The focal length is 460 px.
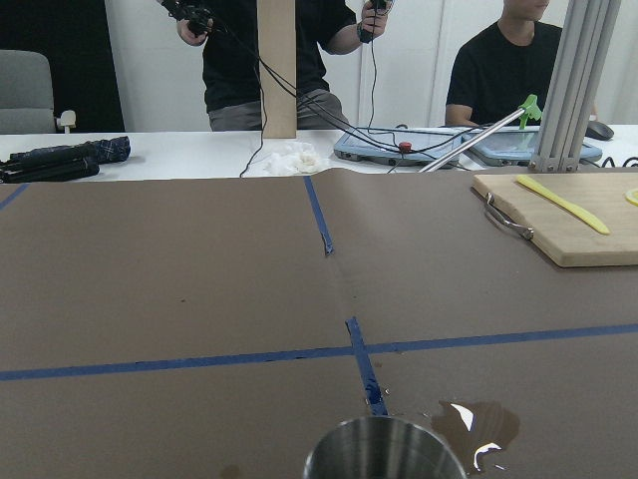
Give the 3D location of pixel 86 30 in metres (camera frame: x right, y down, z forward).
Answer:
(-1.042, -0.945, 2.063)

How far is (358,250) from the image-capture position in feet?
1.650

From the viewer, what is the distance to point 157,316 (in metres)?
0.394

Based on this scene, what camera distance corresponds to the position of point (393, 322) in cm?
39.2

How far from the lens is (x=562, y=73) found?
0.651 m

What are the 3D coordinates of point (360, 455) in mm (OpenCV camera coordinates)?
(13, 70, 151)

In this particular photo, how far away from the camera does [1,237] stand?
1.706 feet

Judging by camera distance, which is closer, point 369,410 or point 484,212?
point 369,410

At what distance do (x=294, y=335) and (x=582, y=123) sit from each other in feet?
1.894

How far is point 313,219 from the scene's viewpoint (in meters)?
0.574

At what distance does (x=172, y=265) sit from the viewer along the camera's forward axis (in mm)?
470

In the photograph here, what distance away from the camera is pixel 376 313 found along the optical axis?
403 millimetres

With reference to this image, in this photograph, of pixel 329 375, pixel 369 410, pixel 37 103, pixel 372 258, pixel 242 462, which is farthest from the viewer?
pixel 37 103

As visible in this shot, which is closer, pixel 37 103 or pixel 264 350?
pixel 264 350

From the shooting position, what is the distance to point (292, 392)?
32.1 centimetres

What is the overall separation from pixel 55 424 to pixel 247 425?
12.2cm

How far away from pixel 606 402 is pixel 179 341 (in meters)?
0.312

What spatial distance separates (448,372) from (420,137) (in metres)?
0.940

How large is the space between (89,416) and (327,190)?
436 millimetres

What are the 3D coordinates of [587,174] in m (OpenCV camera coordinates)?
(0.395, -0.100, 0.682)

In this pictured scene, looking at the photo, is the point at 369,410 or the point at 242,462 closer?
the point at 242,462

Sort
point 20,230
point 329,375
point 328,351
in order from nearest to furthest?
point 329,375
point 328,351
point 20,230

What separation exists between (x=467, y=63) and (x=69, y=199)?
4.929 ft
